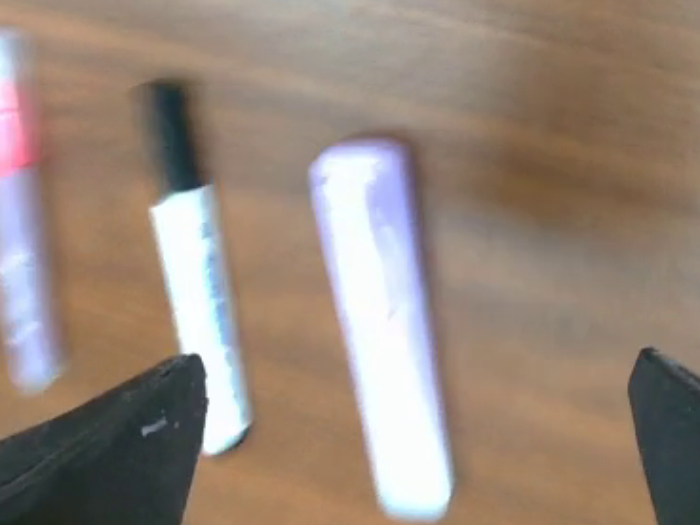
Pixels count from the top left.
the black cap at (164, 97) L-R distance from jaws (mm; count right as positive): -67
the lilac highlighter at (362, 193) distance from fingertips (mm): 55
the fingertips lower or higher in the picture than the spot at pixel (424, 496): higher
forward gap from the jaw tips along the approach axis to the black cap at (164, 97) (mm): 81
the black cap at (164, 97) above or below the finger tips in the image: above
